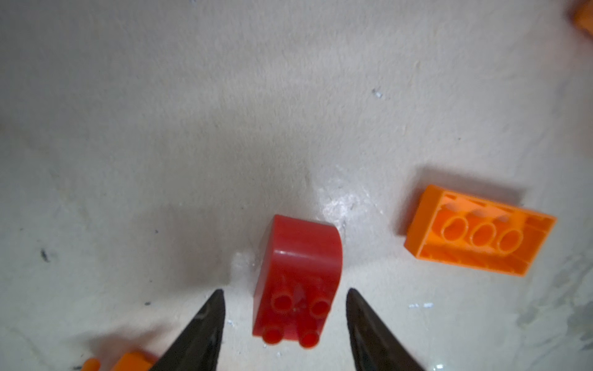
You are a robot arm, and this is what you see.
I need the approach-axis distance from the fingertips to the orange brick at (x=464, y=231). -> In the gripper's forward direction, the gap from the tips to the orange brick at (x=464, y=231) measures 1.3 centimetres.
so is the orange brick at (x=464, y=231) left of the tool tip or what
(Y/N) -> N
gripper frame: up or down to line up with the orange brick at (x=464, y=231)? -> In the gripper's own frame, pointing straight at the orange brick at (x=464, y=231) requires the gripper to move up.
